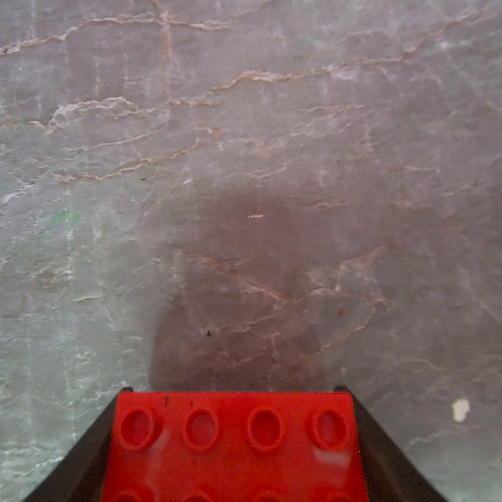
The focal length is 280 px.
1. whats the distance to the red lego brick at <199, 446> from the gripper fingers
About 2.9 cm
